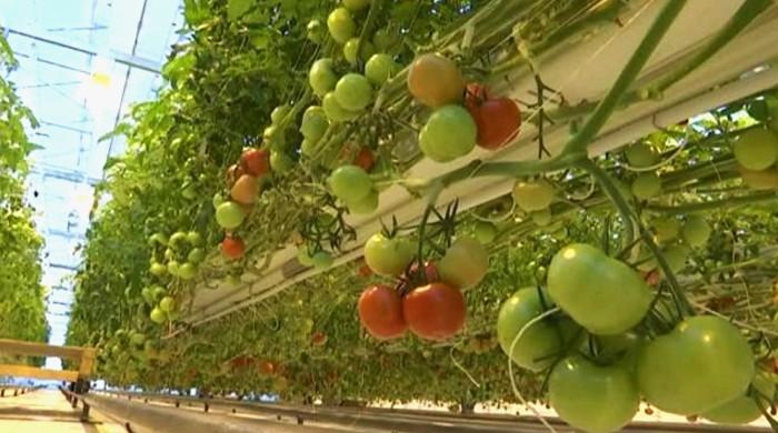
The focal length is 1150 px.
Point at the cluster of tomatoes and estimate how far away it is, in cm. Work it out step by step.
Pixel: (419, 289)
Edges: (358, 309), (488, 265)
Size in the image = √((488 − 358)² + (309 − 265)²) = 137 px
True size ≈ 14.0 cm
Distance = focal length × true size ÷ size in the image = 1150 × 14.0 ÷ 137 = 117.5 cm
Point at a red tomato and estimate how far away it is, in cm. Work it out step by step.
Pixel: (435, 311)
Edges: (402, 311), (466, 311)
Size in the image = 466 − 402 = 64 px
True size ≈ 6.4 cm
Distance = focal length × true size ÷ size in the image = 1150 × 6.4 ÷ 64 = 115.0 cm
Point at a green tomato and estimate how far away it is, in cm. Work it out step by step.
Pixel: (696, 366)
Edges: (638, 385), (750, 348)
Size in the image = √((750 − 638)² + (385 − 348)²) = 118 px
True size ≈ 8.8 cm
Distance = focal length × true size ÷ size in the image = 1150 × 8.8 ÷ 118 = 85.8 cm
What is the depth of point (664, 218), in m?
1.531
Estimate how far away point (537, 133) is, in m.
1.498
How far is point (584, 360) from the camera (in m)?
0.893
